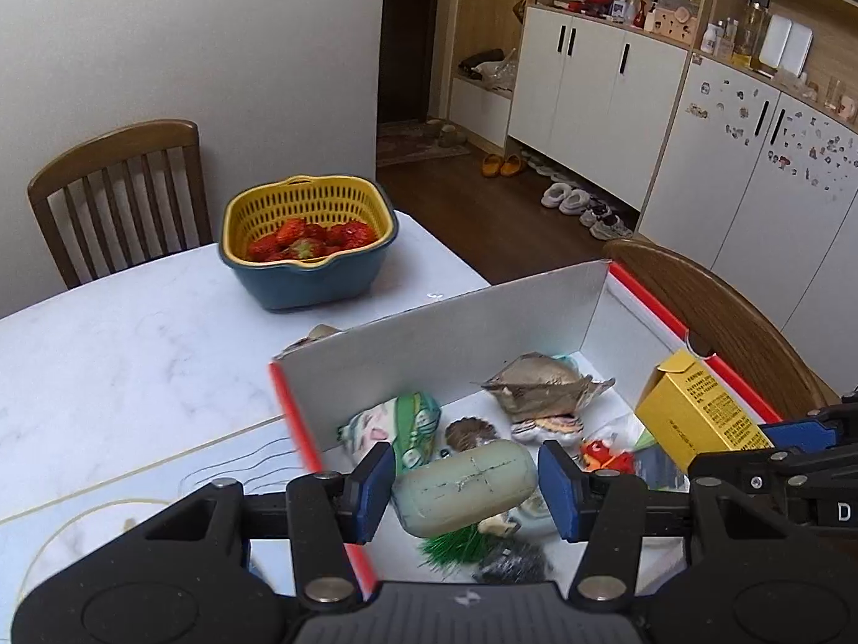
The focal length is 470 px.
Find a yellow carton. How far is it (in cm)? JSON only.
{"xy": [697, 417], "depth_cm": 17.9}
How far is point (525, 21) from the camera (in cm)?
202.9
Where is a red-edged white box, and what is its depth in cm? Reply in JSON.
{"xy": [440, 337], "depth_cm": 33.0}
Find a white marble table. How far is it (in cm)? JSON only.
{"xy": [99, 349], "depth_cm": 37.2}
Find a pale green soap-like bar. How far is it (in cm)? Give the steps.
Location: (464, 486)
Opposite edges: (453, 455), (477, 523)
Size in the image = sqrt((477 - 453)^2 + (523 - 455)^2) = 72 px
Physical size: about 2.4 cm
Depth = focal length * physical size / size in the image = 470 * 2.4 / 72 = 15.7 cm
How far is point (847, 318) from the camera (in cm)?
128.1
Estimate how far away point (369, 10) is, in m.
0.984
